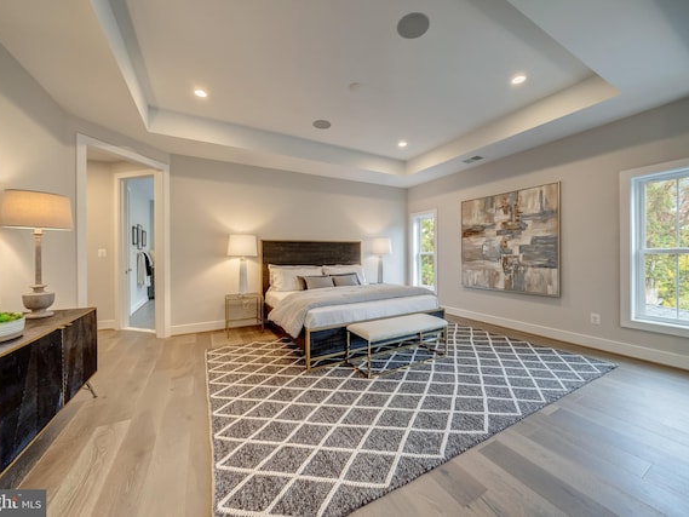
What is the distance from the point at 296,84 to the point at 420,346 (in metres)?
3.16

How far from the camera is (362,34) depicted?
2.14 m

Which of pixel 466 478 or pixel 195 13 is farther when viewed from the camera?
pixel 195 13

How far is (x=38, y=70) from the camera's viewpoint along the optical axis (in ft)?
7.20

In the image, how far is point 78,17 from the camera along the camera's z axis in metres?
1.71

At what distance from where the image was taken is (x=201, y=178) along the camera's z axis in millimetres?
4185

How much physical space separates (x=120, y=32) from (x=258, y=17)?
3.47 feet

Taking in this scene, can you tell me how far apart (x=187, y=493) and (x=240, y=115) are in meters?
3.59

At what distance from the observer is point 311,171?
15.6ft

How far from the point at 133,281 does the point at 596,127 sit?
7637 mm

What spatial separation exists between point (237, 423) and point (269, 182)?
3657 mm

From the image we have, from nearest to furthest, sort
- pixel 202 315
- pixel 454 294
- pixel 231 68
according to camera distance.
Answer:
pixel 231 68 → pixel 202 315 → pixel 454 294

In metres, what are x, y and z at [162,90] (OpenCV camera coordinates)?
(-1.86, -1.73, 2.90)

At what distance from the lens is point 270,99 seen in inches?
121

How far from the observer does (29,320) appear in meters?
1.89

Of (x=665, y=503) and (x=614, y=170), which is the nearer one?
(x=665, y=503)

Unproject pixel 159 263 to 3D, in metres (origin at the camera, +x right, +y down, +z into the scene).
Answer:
(-2.58, 0.07, 3.94)

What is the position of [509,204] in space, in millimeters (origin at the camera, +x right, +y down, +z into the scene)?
(2447, -809, 4091)

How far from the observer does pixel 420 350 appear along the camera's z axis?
3.29 m

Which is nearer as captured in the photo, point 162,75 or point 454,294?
point 162,75

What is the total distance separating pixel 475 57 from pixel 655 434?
10.0 feet

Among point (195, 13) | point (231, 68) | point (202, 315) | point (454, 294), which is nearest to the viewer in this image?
point (195, 13)

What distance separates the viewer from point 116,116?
2924mm
